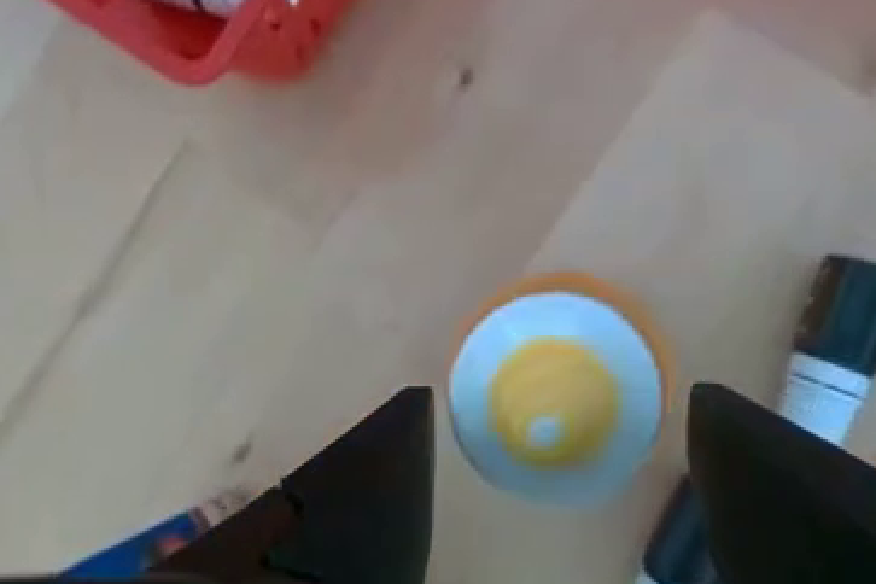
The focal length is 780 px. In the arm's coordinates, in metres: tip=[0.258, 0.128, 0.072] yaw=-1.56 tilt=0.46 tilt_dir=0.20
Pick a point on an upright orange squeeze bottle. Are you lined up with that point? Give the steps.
Upright orange squeeze bottle: at (553, 396)
Where the gripper would land: (556, 411)
Error right in the image ≈ -0.001 m
Error up in the image ≈ 0.003 m
Image right, in the arm's axes = (cos(yaw), sin(yaw)) = (cos(-1.56), sin(-1.56)) = (0.011, -1.000)
Image up, in the arm's axes = (-sin(yaw), cos(yaw)) = (1.000, 0.011)
Move = error right * image right + error up * image up = -0.001 * (0.011, -1.000) + 0.003 * (1.000, 0.011) = (0.003, 0.001) m
Goal = tip + move = (0.258, 0.128) + (0.003, 0.001) = (0.261, 0.129) m
Distance to move = sqrt(0.003^2 + 0.001^2) = 0.003 m
Lined up (within 0.02 m)? 0.003 < 0.02, so yes
